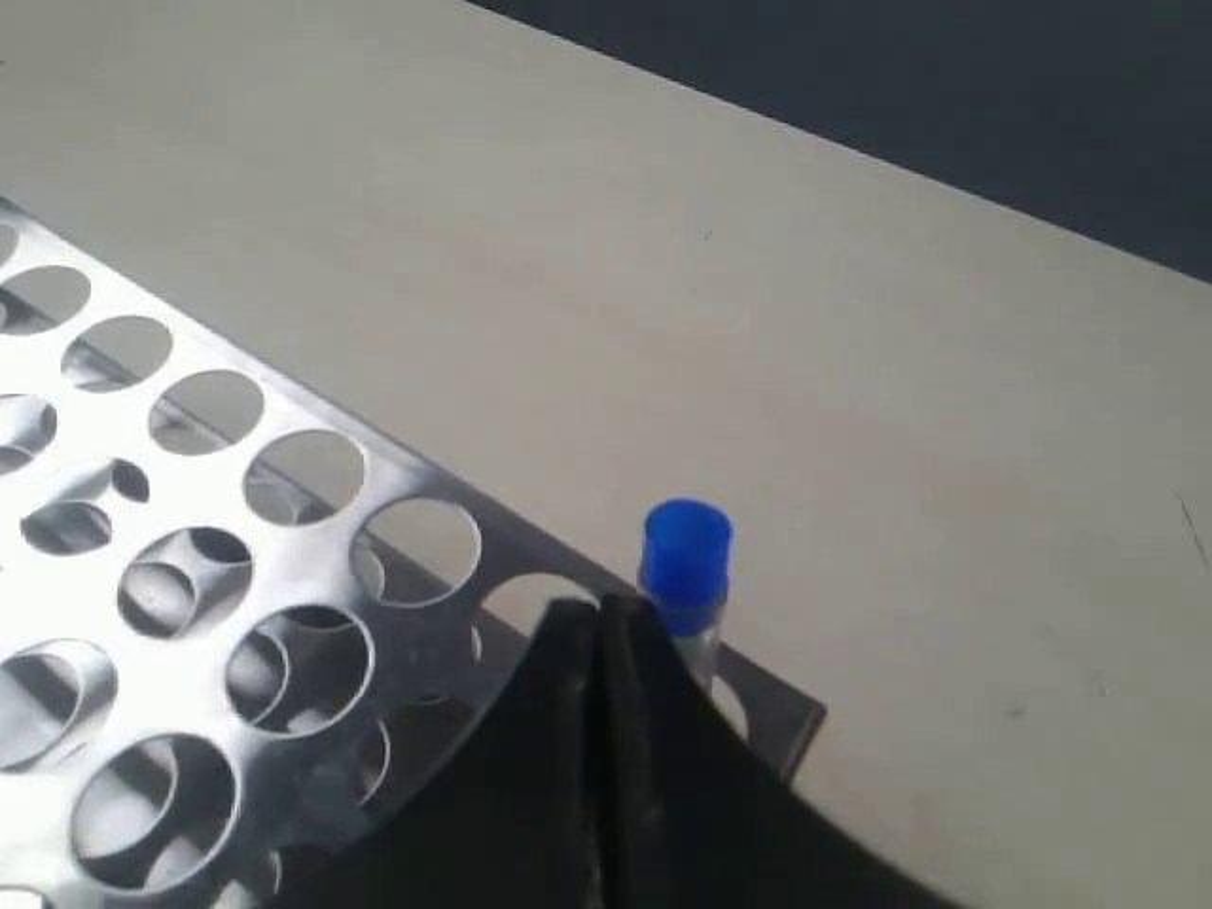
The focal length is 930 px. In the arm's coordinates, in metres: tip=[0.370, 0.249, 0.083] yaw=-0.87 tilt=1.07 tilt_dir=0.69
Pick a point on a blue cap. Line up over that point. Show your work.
Blue cap: pixel (688, 534)
Where the gripper would land: (576, 895)
Offset right in the picture ~ 0.010 m
Offset up in the picture ~ 0.011 m
Picture right, in the arm's axes = (cos(yaw), sin(yaw)) = (cos(-0.87), sin(-0.87)) = (0.645, -0.764)
Picture up, in the arm's axes = (-sin(yaw), cos(yaw)) = (0.764, 0.645)
Move = offset right * picture right + offset up * picture up = 0.010 * (0.645, -0.764) + 0.011 * (0.764, 0.645) = (0.015, -0.001) m
Target = tip + move = (0.370, 0.249) + (0.015, -0.001) = (0.385, 0.248) m
Length of the move = sqrt(0.015**2 + (-0.001)**2) = 0.015 m
Lined up to begin with (within 0.02 m)? 0.015 < 0.02, so yes
